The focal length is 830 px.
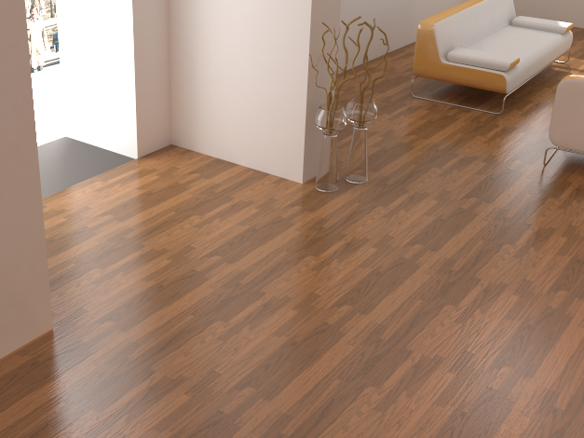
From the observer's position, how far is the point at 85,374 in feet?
11.4

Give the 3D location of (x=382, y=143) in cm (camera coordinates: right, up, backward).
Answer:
(66, 55, -607)

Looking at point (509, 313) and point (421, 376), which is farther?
point (509, 313)

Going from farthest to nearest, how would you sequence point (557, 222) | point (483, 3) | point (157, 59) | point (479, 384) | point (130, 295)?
point (483, 3) > point (157, 59) > point (557, 222) > point (130, 295) > point (479, 384)

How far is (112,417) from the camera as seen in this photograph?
3234 millimetres

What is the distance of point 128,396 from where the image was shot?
11.0 ft

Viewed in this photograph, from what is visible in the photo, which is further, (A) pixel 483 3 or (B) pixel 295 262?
(A) pixel 483 3

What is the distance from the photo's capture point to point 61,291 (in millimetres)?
4045

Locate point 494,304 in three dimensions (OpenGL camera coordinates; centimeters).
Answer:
(99, -42, -413)

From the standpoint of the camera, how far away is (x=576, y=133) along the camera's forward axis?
5569 mm

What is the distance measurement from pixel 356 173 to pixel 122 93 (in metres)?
1.65

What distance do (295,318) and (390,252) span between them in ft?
2.87

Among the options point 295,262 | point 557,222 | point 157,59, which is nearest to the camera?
point 295,262

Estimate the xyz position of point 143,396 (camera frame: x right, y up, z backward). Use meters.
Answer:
(-0.60, -0.72, -3.36)

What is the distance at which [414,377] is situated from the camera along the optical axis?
3563 millimetres

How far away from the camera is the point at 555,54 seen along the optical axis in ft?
25.3

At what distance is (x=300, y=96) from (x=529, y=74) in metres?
2.86

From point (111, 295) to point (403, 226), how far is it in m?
1.77

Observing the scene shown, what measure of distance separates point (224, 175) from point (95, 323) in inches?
72.6

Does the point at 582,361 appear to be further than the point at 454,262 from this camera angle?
No

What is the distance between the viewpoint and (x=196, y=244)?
14.9 feet

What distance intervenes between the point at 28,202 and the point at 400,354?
68.6 inches

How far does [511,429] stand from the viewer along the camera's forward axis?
10.8ft
